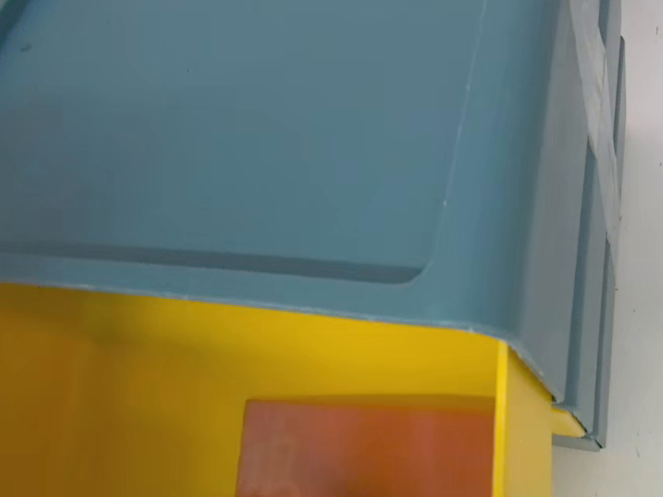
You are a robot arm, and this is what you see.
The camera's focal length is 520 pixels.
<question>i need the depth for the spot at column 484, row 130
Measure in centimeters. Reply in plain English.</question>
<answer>The image puts the spot at column 484, row 130 at a depth of 9.4 cm.</answer>
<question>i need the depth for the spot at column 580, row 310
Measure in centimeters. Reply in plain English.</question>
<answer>The image puts the spot at column 580, row 310 at a depth of 13.7 cm.</answer>
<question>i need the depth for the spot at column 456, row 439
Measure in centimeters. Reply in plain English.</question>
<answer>The image puts the spot at column 456, row 439 at a depth of 15.0 cm.</answer>
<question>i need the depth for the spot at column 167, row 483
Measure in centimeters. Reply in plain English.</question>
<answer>The image puts the spot at column 167, row 483 at a depth of 20.7 cm.</answer>
